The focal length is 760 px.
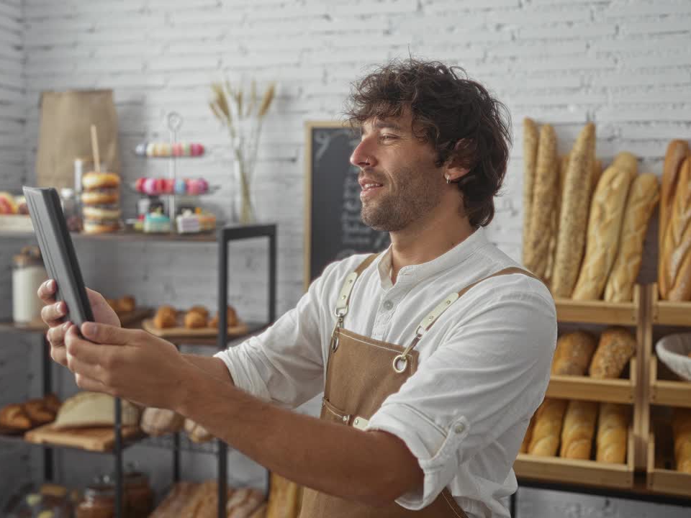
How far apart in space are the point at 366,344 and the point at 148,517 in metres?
2.12

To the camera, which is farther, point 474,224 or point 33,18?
point 33,18

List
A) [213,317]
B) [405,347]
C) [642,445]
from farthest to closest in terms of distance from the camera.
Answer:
[213,317] → [642,445] → [405,347]

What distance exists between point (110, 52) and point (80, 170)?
23.4 inches

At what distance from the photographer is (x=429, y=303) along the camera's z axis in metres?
1.49

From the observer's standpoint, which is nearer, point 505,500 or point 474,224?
point 474,224

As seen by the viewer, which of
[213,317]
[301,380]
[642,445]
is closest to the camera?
[301,380]

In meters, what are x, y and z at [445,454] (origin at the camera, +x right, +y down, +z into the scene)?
(0.15, 0.29, 1.14)

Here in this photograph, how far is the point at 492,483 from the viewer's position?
140 centimetres

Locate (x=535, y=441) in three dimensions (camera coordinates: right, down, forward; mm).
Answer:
(635, 611, 2578)

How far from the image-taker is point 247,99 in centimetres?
323

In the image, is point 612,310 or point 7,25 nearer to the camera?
point 612,310

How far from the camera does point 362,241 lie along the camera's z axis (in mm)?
3114

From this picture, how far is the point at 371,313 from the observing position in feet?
5.23

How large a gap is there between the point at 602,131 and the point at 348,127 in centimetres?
96

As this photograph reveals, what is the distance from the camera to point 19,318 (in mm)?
3149

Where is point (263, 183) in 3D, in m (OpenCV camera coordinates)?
(-0.35, -0.32, 3.24)

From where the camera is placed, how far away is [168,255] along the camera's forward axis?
3.42 metres

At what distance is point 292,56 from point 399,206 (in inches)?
71.3

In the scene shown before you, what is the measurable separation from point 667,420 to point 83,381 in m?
2.33

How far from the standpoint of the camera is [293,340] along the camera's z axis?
1.75 meters

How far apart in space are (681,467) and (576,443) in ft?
1.03

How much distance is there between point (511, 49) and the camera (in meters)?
2.90
